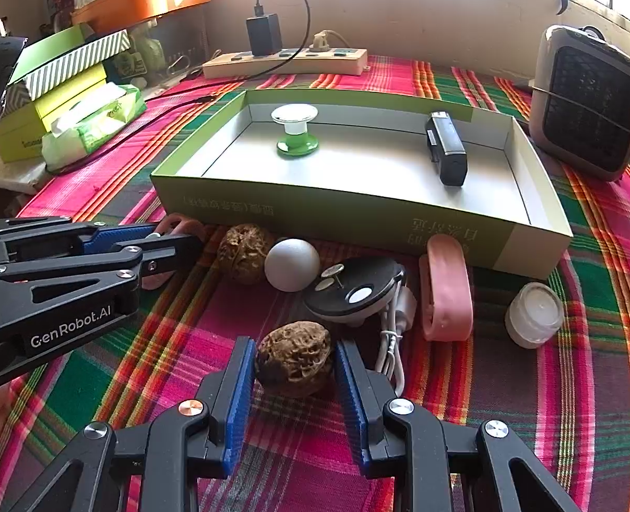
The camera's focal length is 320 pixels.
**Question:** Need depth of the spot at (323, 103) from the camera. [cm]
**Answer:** 25.6

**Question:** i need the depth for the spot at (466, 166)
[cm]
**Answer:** 19.0

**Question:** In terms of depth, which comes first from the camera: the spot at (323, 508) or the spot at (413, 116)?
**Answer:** spot at (323, 508)

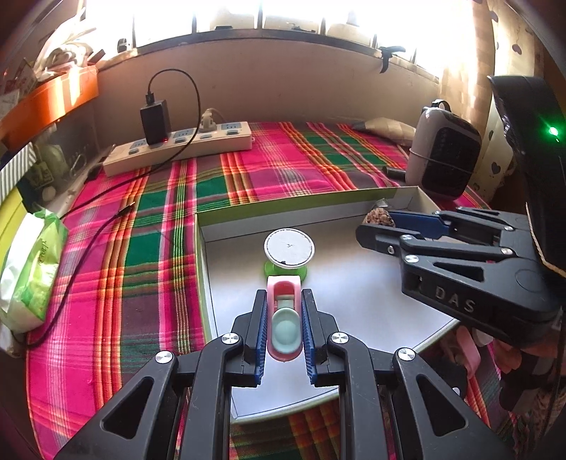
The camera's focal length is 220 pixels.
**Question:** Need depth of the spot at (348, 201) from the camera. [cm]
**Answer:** 20.0

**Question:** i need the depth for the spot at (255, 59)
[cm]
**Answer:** 33.6

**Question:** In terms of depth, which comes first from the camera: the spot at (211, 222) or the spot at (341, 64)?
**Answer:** spot at (211, 222)

